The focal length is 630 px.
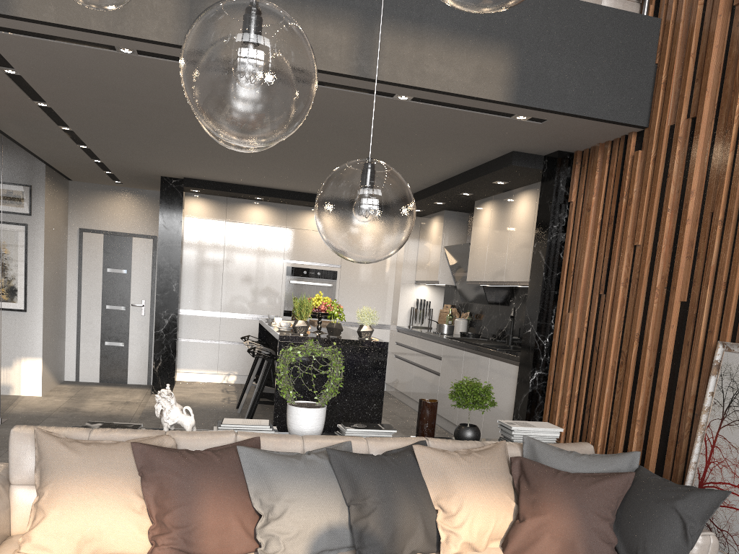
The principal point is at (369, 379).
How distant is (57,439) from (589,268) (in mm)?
3346

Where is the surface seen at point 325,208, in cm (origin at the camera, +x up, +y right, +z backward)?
(38, -10, -141)

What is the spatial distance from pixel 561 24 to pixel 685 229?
1.33m

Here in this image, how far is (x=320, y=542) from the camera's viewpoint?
2.71 metres

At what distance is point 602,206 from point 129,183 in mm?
6157

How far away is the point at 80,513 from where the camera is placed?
252 centimetres

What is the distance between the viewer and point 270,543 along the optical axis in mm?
2644

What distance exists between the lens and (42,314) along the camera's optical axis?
730 cm

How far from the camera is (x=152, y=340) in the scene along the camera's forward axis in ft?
28.8

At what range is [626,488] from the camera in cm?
301

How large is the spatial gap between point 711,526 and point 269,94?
289 cm

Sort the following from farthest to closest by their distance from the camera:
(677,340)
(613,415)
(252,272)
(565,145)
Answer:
1. (252,272)
2. (565,145)
3. (613,415)
4. (677,340)

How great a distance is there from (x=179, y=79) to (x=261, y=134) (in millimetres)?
2968

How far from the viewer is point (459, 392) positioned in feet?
12.0

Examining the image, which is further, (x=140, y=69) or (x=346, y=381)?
(x=346, y=381)

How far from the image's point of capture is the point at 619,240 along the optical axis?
12.9 feet

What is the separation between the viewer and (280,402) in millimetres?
5056

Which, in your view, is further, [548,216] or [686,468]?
[548,216]

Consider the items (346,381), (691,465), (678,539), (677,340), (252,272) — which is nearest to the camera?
(678,539)

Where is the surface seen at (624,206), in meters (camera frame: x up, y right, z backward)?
(1.07, 1.58, -3.90)

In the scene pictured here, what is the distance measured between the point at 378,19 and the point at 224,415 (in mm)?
3888

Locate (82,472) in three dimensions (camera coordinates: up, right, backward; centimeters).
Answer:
(-38, -117, -258)
